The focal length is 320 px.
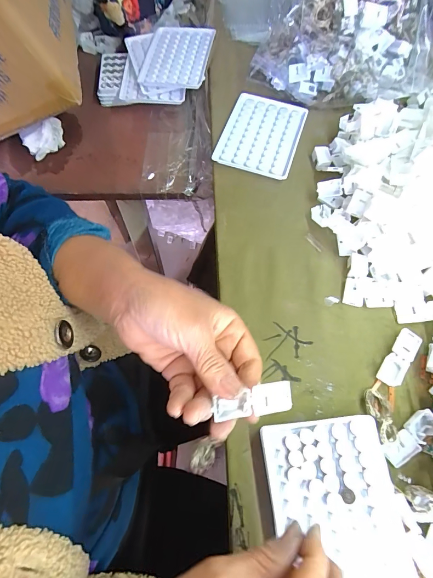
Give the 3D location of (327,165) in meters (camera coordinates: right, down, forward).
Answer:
(0.131, -0.145, 0.381)

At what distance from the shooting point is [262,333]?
12.35 inches

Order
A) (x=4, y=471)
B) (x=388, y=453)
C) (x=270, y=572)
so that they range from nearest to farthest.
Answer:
1. (x=270, y=572)
2. (x=4, y=471)
3. (x=388, y=453)

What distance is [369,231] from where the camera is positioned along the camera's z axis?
331 mm

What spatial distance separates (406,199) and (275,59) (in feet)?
0.86

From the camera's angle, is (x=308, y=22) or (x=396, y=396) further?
(x=308, y=22)

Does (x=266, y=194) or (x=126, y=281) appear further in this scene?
(x=266, y=194)

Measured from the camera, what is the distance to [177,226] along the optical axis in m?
1.13

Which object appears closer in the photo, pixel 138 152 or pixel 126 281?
pixel 126 281

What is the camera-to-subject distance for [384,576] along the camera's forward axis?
0.759ft

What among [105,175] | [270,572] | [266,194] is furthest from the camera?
[105,175]

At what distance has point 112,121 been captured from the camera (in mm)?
487

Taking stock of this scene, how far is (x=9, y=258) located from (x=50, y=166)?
0.860 feet

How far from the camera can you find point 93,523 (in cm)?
29.9

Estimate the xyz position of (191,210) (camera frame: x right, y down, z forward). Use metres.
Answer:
(-0.085, -0.262, 1.075)

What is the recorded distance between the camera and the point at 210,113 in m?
0.46

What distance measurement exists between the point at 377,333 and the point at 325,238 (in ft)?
0.37

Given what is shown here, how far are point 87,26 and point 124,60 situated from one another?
144mm

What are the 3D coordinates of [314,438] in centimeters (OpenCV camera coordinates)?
(7.9, 12.0, 25.9)

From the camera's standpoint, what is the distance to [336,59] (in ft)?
1.28

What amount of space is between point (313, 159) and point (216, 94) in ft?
0.59

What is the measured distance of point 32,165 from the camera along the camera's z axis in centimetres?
44.2

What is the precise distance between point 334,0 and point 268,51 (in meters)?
0.09
